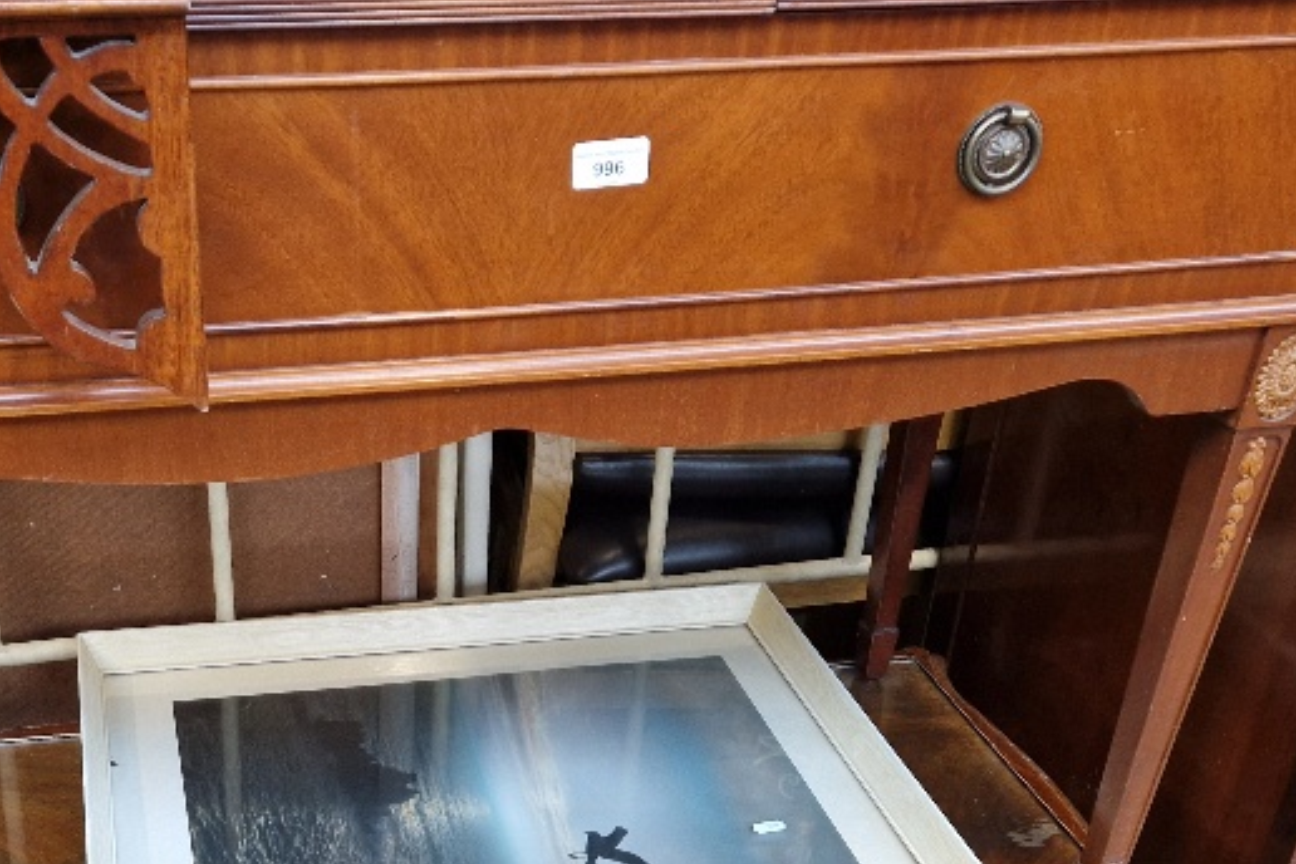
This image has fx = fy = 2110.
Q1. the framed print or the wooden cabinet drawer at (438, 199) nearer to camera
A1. wooden cabinet drawer

